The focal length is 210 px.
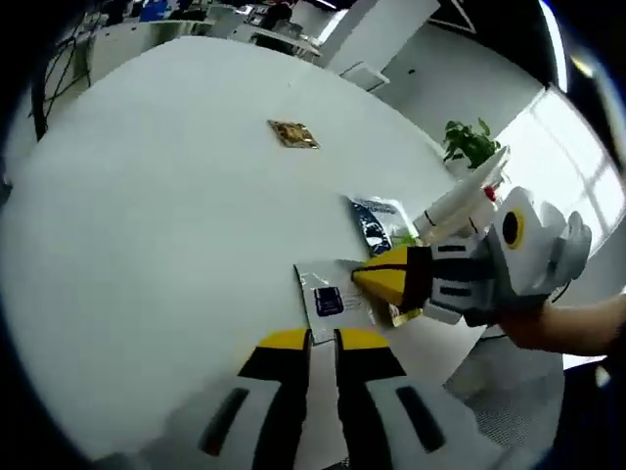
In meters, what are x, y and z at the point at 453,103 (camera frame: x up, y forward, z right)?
(1.731, 1.853, 1.801)

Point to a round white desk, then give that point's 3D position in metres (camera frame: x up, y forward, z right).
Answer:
[147,196], at (0.031, 0.122, -0.136)

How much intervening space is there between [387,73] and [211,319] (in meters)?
3.963

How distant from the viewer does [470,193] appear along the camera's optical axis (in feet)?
0.666

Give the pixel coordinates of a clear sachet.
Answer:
[327,300]

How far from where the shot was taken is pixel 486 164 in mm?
173

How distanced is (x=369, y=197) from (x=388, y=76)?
12.093 feet

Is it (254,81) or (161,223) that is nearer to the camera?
(161,223)

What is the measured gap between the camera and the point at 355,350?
8.0cm

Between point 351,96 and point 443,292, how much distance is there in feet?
2.414

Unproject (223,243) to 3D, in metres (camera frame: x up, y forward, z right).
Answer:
(-0.006, 0.140, -0.068)

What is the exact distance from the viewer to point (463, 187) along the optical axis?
0.208m

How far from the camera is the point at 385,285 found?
15.1 centimetres

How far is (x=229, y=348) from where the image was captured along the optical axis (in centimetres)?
10.4

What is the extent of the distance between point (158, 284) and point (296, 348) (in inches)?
3.80

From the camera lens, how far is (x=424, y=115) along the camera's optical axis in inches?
88.86

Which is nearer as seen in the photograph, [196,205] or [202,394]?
[202,394]

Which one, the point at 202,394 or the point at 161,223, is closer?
the point at 202,394

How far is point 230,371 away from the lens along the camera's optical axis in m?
0.096
